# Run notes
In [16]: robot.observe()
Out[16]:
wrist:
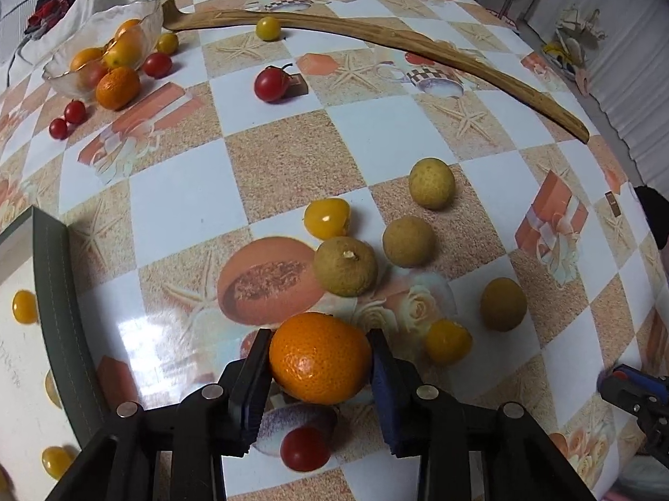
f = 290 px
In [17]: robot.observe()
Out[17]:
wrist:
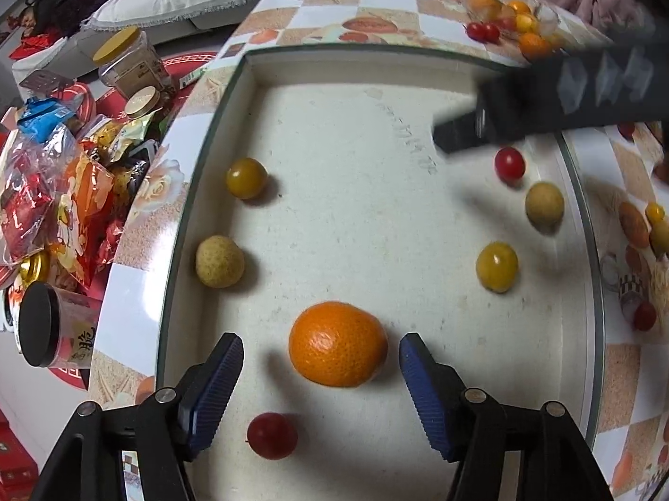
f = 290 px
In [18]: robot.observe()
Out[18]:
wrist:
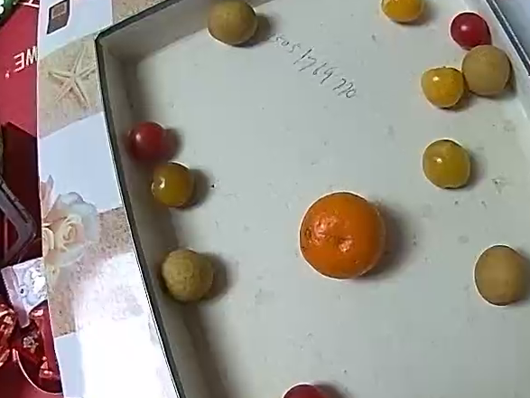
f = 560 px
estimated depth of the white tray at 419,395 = 0.257 m
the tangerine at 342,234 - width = 0.040 m
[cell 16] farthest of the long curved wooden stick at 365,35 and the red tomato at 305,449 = the long curved wooden stick
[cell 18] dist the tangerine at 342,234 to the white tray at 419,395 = 0.086 m
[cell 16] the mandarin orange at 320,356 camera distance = 0.090 m
